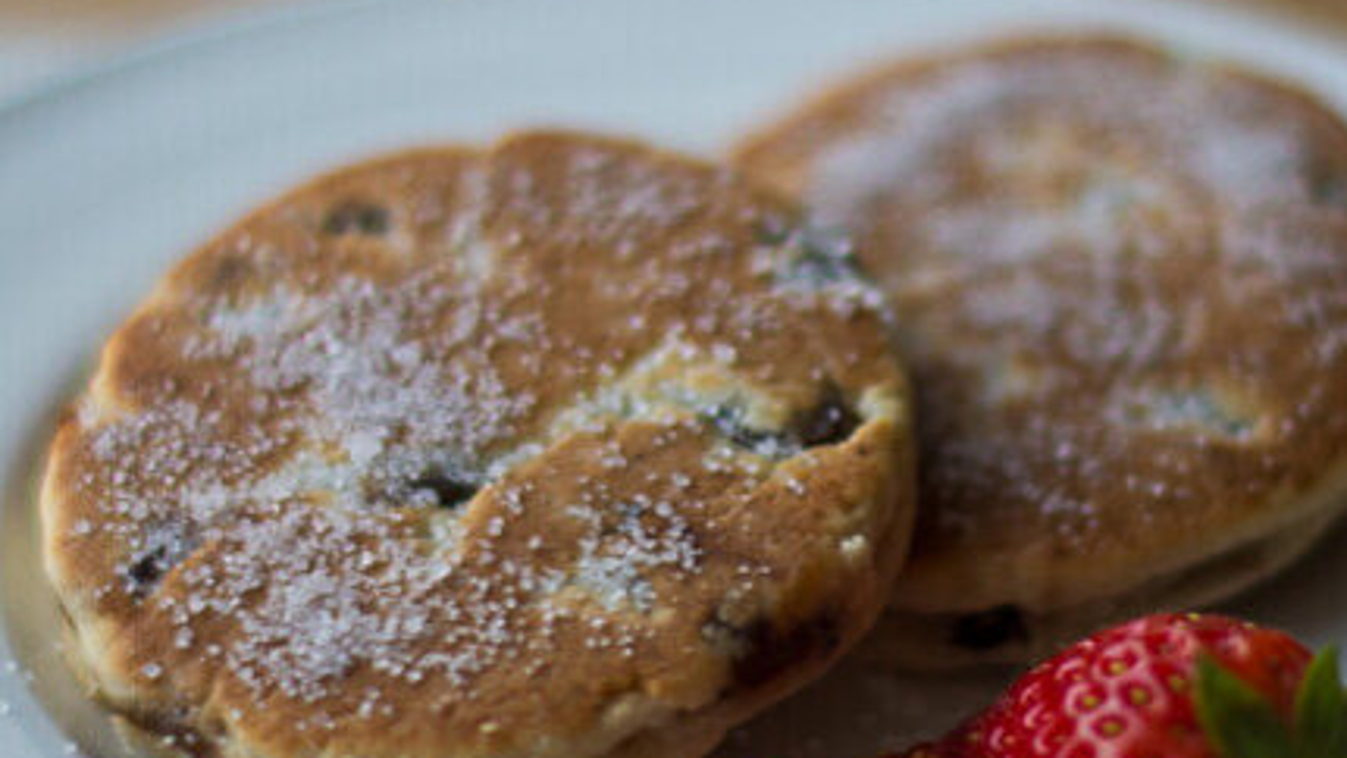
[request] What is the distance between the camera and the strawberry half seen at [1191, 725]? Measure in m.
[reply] 0.271 m.
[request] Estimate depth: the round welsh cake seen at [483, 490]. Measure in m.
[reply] 0.296 m.
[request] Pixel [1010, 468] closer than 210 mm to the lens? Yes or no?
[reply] No.
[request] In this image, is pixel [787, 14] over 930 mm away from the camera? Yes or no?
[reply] No.
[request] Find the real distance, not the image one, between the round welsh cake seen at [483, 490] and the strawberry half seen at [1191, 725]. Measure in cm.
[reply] 6.5 cm.
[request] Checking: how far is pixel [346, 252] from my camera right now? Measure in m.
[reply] 0.322 m.
